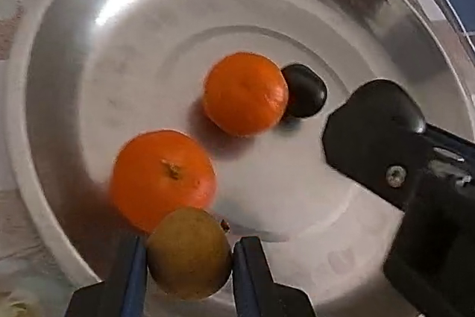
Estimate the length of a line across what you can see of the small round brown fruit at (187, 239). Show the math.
Actual size ≈ 2.6 cm
Edges: (186, 207), (191, 300)
Apparent size = sqrt((191 - 186)^2 + (300 - 207)^2) = 93 px
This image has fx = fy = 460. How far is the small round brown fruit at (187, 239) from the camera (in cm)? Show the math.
Distance from the camera = focal length * actual size / apparent size = 460 * 2.6 / 93 = 12.9 cm
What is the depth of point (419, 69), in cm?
23.8
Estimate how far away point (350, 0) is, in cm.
25.1
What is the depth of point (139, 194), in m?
0.162
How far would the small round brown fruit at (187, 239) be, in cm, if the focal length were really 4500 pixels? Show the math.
Distance from the camera = focal length * actual size / apparent size = 4500 * 2.6 / 93 = 125.8 cm
